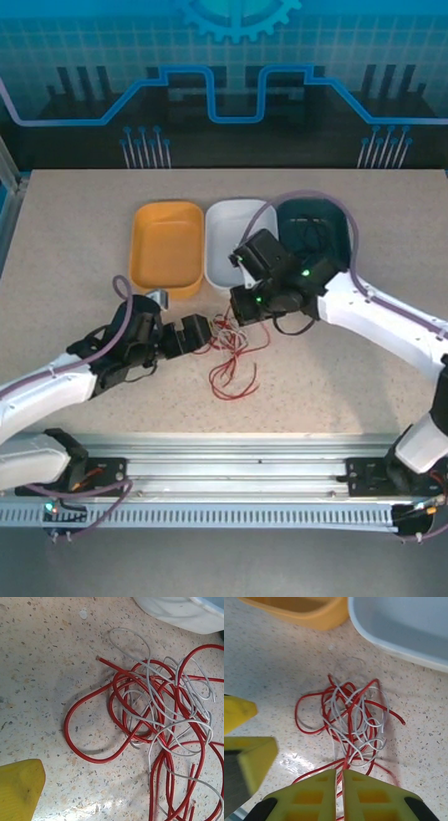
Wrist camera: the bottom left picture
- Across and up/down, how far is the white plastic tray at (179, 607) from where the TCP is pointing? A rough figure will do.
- right 32 millimetres / up 65 millimetres
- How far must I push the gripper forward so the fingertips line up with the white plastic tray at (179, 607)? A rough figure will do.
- approx. 121 millimetres
